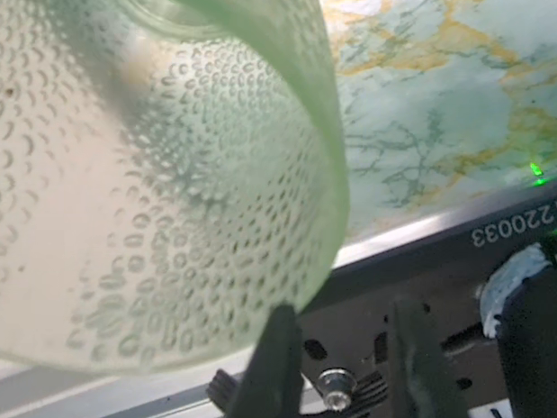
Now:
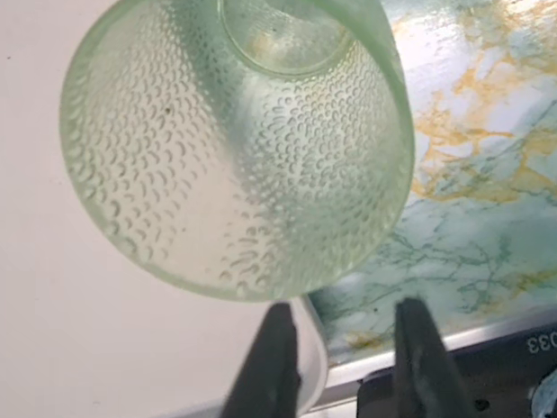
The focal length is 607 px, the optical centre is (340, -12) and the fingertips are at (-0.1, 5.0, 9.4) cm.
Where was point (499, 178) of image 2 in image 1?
[420, 39]
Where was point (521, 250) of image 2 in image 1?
[456, 127]
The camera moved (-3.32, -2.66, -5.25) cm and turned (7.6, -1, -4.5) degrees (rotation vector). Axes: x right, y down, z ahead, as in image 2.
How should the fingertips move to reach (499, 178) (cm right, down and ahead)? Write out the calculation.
In image 1: (420, 39)
Lens distortion: small
With the camera's turn undone = (420, 39) rotated by (-7.6, 1, 4.5) degrees = (425, 128)
Shift in x = 425 − 499 = -74 px
Pixels from centre = 425 − 340 = 85 px
Depth = (focal length × move right − pixels from centre × move ahead) ÷ shift = (607 × (-3.32) − 85 × (-5.25)) ÷ (-74) = (-2015.24 − (-446.25)) ÷ (-74) = -1568.99 ÷ (-74) = 21.2 cm
Right of the camera ≈ 5.5 cm
Down from the camera ≈ 6.2 cm
Offset = (right, down, depth) − fingertips = (5.5, 6.2, 21.2) − (-0.1, 5.0, 9.4) = (5.6, 1.2, 11.8) cm
If I closed now, would that point be between the fingertips? no
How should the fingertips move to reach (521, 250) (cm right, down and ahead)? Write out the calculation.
In image 1: (456, 127)
Lens distortion: small
With the camera's turn undone = (456, 127) rotated by (-7.6, 1, 4.5) degrees = (457, 225)
Shift in x = 457 − 521 = -64 px
Pixels from centre = 457 − 340 = 117 px
Depth = (focal length × move right − pixels from centre × move ahead) ÷ shift = (607 × (-3.32) − 117 × (-5.25)) ÷ (-64) = (-2015.24 − (-614.25)) ÷ (-64) = -1400.99 ÷ (-64) = 21.9 cm
Right of the camera ≈ 6.5 cm
Down from the camera ≈ 8.9 cm
Offset = (right, down, depth) − fingertips = (6.5, 8.9, 21.9) − (-0.1, 5.0, 9.4) = (6.6, 3.9, 12.5) cm
If I closed now, would that point be between the fingertips? no
